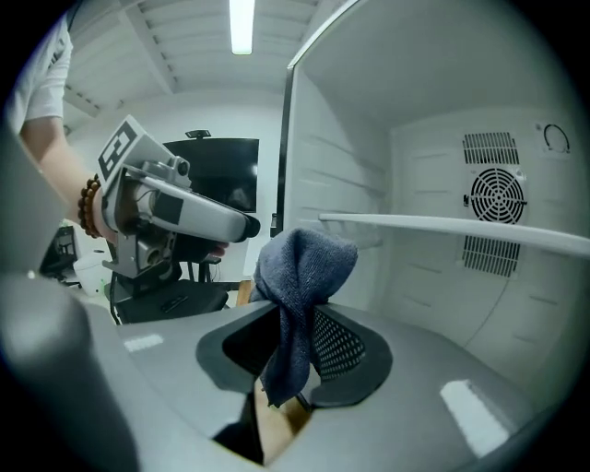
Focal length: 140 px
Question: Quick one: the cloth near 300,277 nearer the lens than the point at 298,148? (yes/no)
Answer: Yes

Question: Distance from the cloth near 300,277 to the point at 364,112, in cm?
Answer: Approx. 25 centimeters

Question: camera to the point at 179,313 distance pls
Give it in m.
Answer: Approx. 0.51 meters

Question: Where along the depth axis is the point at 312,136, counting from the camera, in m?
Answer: Approx. 0.13 meters

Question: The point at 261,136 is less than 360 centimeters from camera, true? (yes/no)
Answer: Yes

